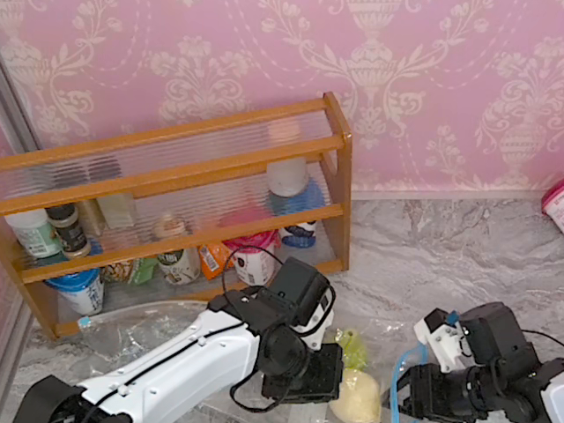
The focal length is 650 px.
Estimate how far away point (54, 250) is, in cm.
93.4
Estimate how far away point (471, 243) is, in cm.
116.2
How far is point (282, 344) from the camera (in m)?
0.679
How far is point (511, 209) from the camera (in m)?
1.214
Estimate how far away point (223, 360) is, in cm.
59.2
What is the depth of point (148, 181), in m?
0.852
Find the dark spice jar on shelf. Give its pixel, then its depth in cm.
(67, 221), 89.1 cm
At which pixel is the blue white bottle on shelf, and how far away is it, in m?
(293, 189), 1.017 m
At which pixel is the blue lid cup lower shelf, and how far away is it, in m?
(82, 293), 0.988 m
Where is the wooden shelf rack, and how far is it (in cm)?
(97, 226), 95.4 cm
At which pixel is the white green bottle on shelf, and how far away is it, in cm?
(33, 229), 89.9 cm
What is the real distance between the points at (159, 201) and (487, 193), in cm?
61.8
